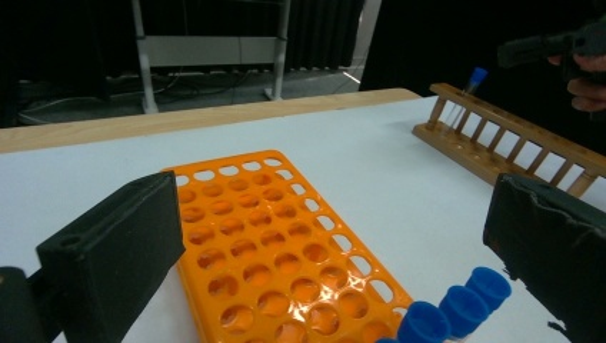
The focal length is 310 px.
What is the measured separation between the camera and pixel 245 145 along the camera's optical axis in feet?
1.343

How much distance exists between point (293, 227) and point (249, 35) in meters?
2.130

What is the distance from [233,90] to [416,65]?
1.209 metres

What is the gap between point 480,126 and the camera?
47.6 centimetres

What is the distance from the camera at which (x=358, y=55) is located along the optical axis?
9.171ft

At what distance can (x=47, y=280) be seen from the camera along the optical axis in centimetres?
5.4

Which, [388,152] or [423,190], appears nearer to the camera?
[423,190]

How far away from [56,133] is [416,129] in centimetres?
51.8

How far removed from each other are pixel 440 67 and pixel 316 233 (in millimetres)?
1177

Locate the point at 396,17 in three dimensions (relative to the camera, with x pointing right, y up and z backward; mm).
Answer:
(409, 676, -1355)

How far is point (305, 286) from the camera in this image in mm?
200

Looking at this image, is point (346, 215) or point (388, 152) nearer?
point (346, 215)

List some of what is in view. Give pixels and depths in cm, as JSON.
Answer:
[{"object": "caps", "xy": [458, 306], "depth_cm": 12.5}]

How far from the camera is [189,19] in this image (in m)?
1.789

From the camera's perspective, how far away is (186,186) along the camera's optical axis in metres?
0.257

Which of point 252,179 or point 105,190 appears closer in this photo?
point 252,179

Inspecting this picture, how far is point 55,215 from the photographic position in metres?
0.272

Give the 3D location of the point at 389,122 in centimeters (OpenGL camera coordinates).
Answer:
(14.9, 8.6, -53.8)
